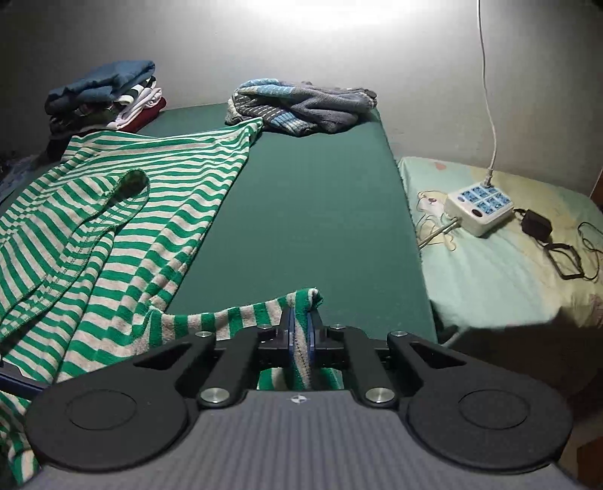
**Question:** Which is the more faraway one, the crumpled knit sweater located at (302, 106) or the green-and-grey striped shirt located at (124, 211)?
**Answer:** crumpled knit sweater

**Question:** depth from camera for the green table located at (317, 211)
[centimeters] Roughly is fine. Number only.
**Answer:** 27

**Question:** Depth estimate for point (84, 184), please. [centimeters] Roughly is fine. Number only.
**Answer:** 28

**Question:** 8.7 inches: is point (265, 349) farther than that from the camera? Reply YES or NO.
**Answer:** NO.

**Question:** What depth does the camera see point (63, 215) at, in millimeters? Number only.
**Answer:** 236

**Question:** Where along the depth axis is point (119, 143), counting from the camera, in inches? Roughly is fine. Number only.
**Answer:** 17

